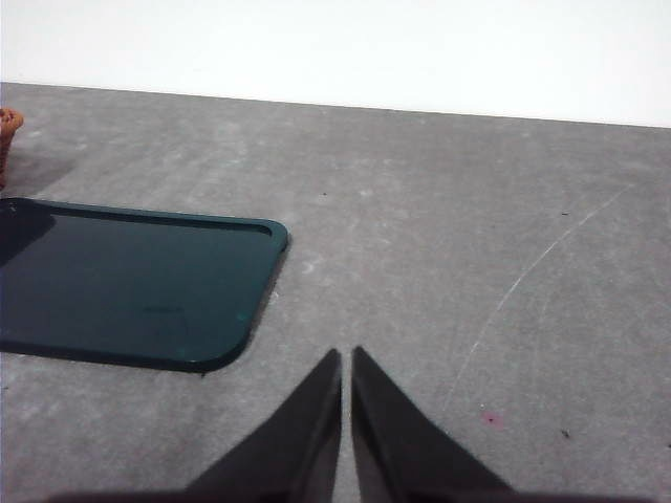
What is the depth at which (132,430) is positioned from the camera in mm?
236

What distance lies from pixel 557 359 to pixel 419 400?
0.303 ft

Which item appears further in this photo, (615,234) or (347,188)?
(347,188)

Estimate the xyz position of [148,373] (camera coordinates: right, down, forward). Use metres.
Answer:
(-0.110, 0.069, 0.266)

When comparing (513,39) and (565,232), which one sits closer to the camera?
(565,232)

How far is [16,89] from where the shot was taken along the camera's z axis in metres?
0.714

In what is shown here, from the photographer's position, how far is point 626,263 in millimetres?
373

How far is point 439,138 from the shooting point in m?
0.595

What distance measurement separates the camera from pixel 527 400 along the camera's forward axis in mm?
258

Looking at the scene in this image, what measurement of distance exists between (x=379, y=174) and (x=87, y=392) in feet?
1.116

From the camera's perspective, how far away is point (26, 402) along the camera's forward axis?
0.247 metres

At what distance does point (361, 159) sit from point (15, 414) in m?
0.393

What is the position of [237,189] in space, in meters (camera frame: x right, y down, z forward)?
(-0.104, -0.059, 0.460)

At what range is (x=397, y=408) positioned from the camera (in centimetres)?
8.9

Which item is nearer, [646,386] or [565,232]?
[646,386]

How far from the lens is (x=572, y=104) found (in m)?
0.649

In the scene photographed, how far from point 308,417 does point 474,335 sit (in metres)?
0.231

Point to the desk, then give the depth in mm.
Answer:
(472, 232), 405 mm
